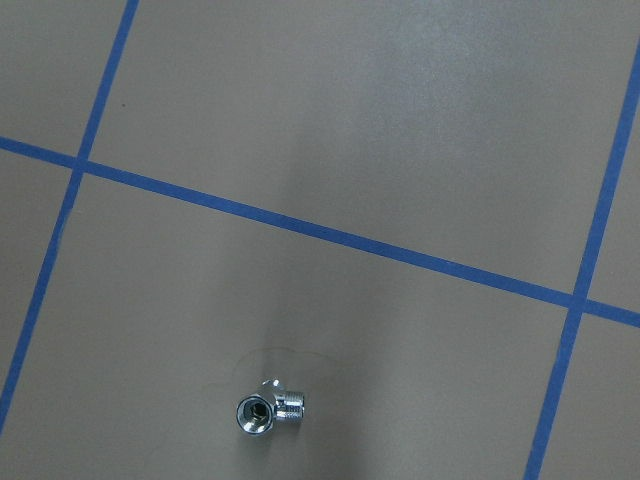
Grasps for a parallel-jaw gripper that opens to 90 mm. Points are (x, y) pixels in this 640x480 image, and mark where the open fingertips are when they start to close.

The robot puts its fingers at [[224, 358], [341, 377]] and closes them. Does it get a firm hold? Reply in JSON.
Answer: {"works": false, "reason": "slips"}

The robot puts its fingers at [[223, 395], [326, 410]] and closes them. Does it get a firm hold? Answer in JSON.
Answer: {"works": true}

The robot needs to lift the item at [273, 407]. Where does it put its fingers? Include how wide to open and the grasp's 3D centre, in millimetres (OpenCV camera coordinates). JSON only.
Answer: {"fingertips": [[267, 437], [280, 373]], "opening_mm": 45, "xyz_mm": [-32, 116, 321]}

